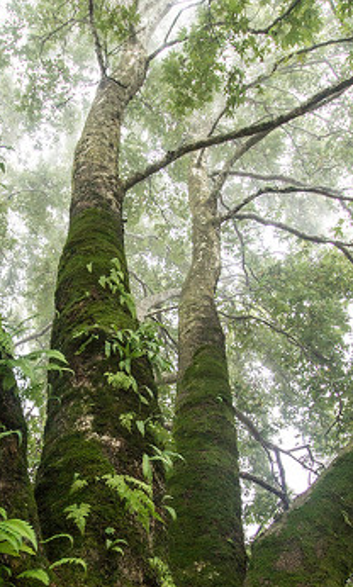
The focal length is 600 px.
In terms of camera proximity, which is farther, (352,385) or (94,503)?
(352,385)

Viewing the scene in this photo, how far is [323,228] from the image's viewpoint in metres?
42.2

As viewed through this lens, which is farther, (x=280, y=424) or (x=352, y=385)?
(x=280, y=424)

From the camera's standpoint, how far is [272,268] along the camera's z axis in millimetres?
11448

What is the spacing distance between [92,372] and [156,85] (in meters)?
13.4

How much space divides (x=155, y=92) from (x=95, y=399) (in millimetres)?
13398

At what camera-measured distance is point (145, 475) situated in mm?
2963

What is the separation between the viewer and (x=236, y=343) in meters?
11.1

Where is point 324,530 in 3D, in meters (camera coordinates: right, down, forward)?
(0.89, 1.41, 3.42)

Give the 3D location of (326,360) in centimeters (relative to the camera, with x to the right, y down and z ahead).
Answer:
(228, 107, 926)

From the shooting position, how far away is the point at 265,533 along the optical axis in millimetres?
3633

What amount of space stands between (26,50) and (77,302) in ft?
33.0

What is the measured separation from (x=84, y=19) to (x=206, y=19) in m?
1.92

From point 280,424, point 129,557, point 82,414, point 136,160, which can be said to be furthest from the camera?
point 136,160

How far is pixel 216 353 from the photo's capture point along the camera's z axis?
18.4ft

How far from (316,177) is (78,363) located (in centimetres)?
1975

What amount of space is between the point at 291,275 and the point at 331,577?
26.9 feet

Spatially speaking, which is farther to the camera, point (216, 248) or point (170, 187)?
point (170, 187)

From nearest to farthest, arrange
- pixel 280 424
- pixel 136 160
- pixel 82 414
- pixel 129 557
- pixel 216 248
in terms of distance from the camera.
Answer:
1. pixel 129 557
2. pixel 82 414
3. pixel 216 248
4. pixel 280 424
5. pixel 136 160

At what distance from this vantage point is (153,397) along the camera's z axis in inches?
140

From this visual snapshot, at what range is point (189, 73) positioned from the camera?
7428mm

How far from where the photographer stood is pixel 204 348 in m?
5.68

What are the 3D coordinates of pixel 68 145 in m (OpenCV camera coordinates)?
(-5.52, -7.16, 32.49)
